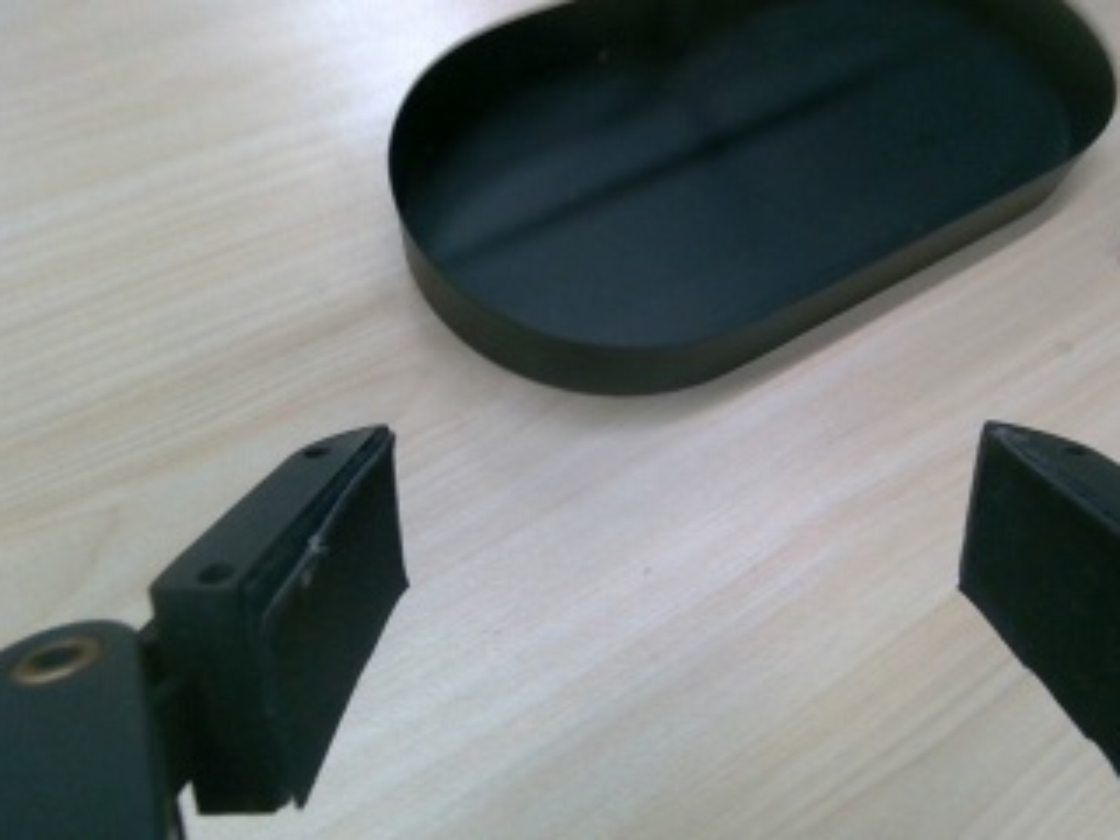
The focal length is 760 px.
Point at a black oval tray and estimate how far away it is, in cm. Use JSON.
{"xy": [743, 166], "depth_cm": 29.3}
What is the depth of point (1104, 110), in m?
0.29
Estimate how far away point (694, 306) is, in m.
0.26
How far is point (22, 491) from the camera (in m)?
0.21
